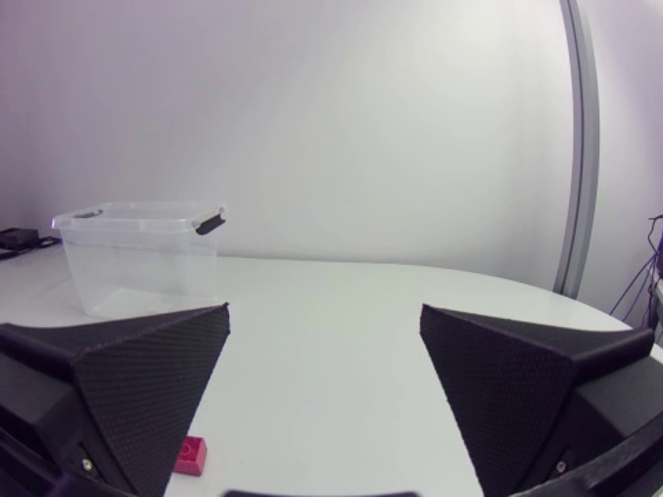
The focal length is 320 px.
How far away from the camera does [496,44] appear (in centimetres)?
64.5

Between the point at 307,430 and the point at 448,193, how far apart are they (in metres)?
0.675

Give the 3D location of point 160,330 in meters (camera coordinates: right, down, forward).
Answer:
(-0.039, 0.019, 0.063)

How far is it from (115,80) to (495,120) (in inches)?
43.72

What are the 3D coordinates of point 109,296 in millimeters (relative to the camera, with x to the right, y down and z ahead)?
(-356, 82, 411)

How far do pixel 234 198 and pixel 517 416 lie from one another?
0.805 metres

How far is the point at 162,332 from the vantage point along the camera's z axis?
64 mm

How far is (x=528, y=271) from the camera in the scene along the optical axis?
82.6 cm

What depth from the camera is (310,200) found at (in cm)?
78.3

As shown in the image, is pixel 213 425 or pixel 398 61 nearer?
pixel 213 425

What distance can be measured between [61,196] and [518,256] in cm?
151.2

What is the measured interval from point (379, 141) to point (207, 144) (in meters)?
0.441

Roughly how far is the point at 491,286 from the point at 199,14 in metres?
1.035

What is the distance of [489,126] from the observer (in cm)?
71.6

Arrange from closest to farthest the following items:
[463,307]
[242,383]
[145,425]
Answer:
[145,425] → [242,383] → [463,307]

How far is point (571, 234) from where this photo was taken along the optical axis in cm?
56.9

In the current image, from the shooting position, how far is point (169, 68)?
0.680 m

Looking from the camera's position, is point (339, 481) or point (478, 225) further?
point (478, 225)

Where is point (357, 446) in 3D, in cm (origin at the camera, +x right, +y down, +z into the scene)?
(2.4, 18.9, 25.6)

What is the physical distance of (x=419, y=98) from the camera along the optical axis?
2.307 feet

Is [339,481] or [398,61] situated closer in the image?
[339,481]

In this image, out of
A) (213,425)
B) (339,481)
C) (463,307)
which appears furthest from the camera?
(463,307)

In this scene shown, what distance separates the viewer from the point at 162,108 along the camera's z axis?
2.338 feet
